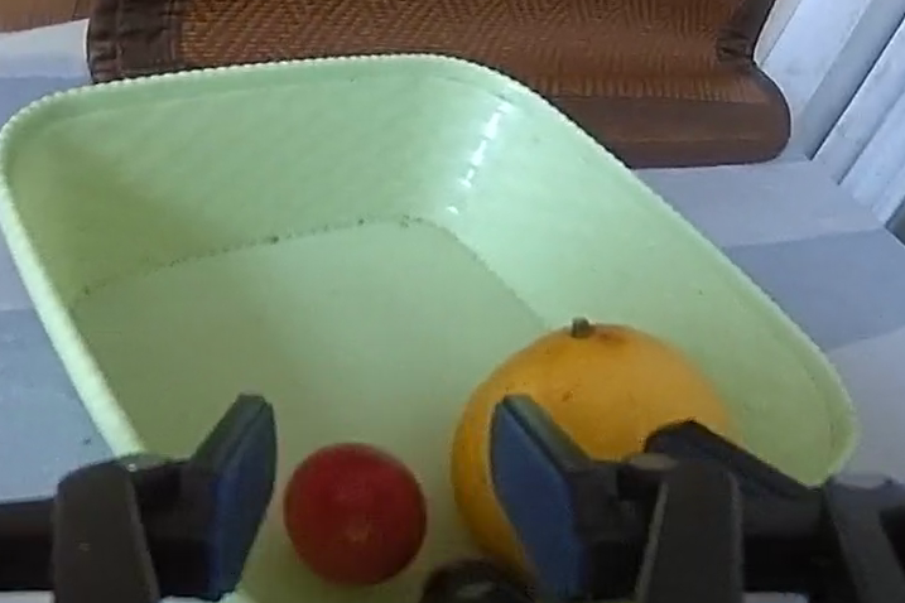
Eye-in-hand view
Which way do you tap the yellow-orange citrus at (x=615, y=381), right or left in this view, to open the gap between it and the red tomato at (x=356, y=514)?
Answer: right
For a narrow frame that holds only half the photo, left or right, which half should go in so the yellow-orange citrus at (x=615, y=381) is included?
Answer: right
If a loop walks image rows from top to bottom, which of the red tomato at (x=356, y=514) or the yellow-orange citrus at (x=615, y=381) does it hit last?
Answer: the red tomato
